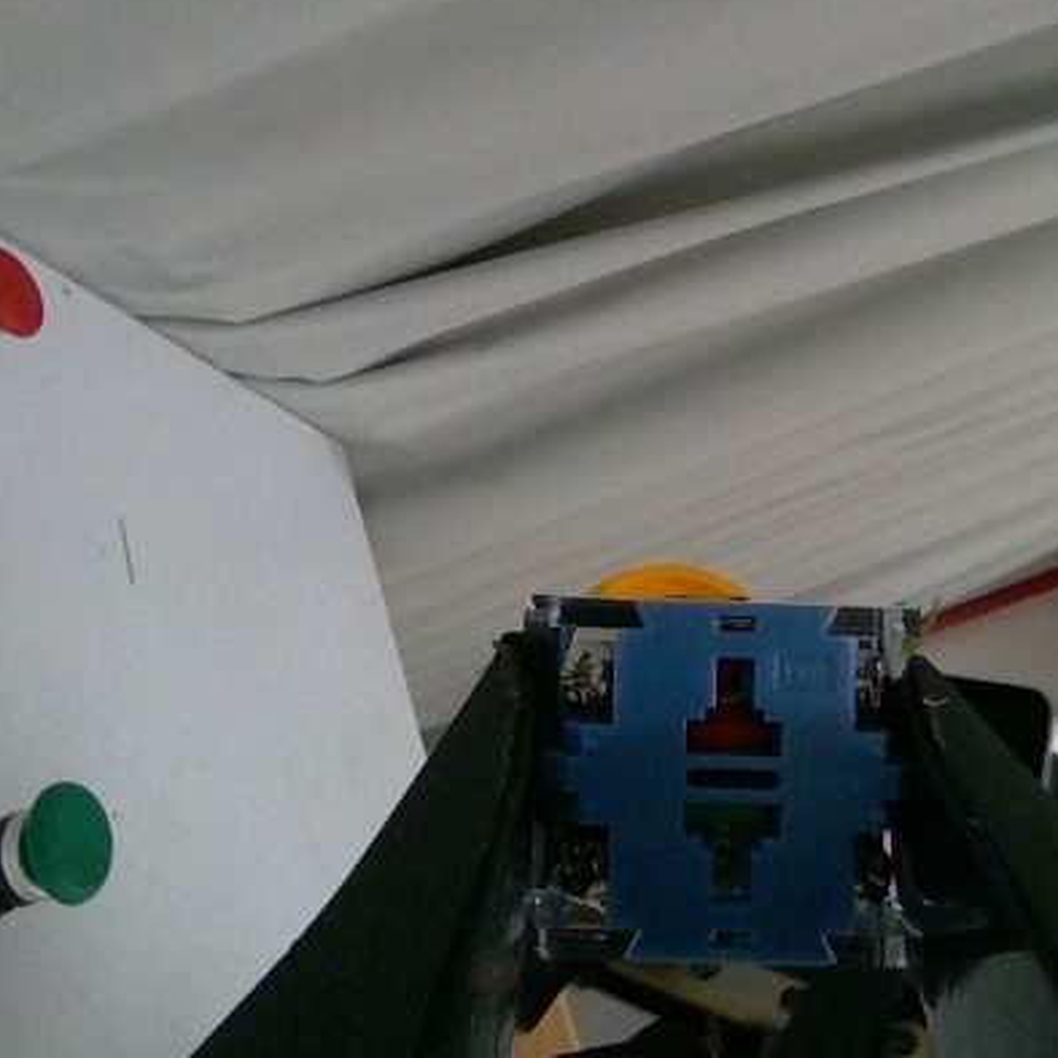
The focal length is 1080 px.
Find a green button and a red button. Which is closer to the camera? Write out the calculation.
Green button: at (65, 841), depth ≈ 34.2 cm
Red button: at (4, 292), depth ≈ 41.3 cm
Depths: 34.2 < 41.3
Closer: green button
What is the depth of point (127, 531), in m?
0.575
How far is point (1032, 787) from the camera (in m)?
0.080
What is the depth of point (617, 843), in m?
0.087
